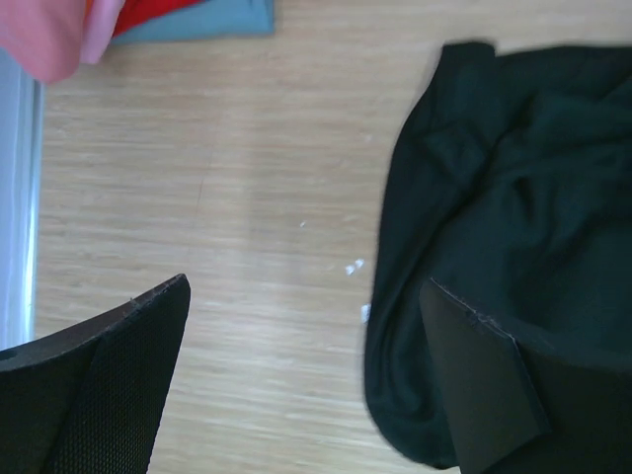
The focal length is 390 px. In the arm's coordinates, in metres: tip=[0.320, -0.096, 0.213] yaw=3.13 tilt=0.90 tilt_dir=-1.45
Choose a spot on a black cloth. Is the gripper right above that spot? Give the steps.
Black cloth: pixel (513, 197)
Spot straight below the gripper: (347, 262)
Gap right in the picture ≈ 0.139 m
Gap up in the picture ≈ 0.057 m
Picture right, in the arm's axes = (cos(yaw), sin(yaw)) = (cos(3.13), sin(3.13)) = (-1.000, 0.012)
Picture up, in the arm's axes = (-sin(yaw), cos(yaw)) = (-0.012, -1.000)
Move = gap right × picture right + gap up × picture up = 0.139 × (-1.000, 0.012) + 0.057 × (-0.012, -1.000) = (-0.140, -0.055) m
New position = tip + move = (0.320, -0.096) + (-0.140, -0.055) = (0.180, -0.151) m
Length of the move = √((-0.140)² + (-0.055)²) = 0.150 m
Lined up (within 0.02 m)? 0.150 ≥ 0.02, so no
